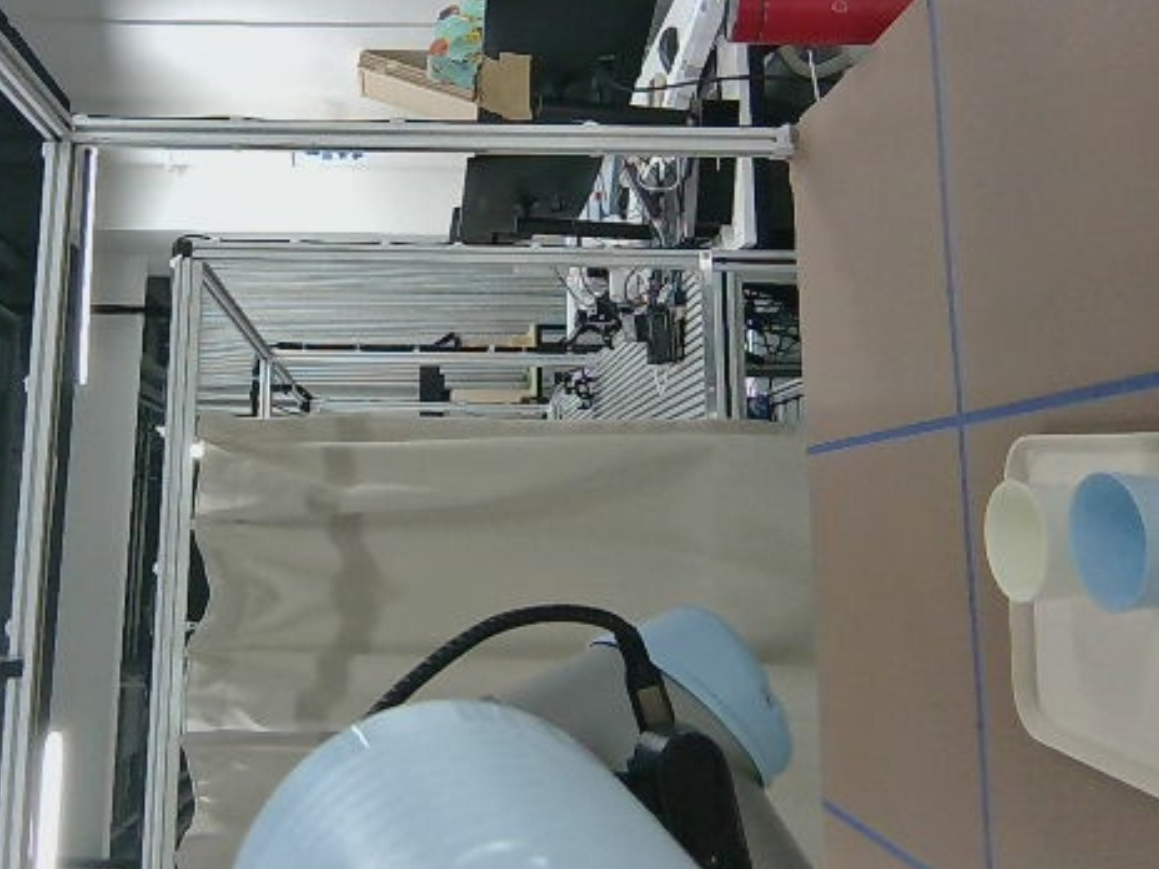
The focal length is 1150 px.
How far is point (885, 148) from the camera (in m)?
1.156
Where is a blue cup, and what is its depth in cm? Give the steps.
Position in the image: (1140, 530)
Endpoints: (1139, 475), (1139, 608)
Apparent span = 608 - 475 = 133 px
Physical span ≈ 7.0 cm
Depth = focal length · physical span / apparent span = 1150 · 7.0 / 133 = 60.5 cm
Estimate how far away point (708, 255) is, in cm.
204.8
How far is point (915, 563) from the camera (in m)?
1.070
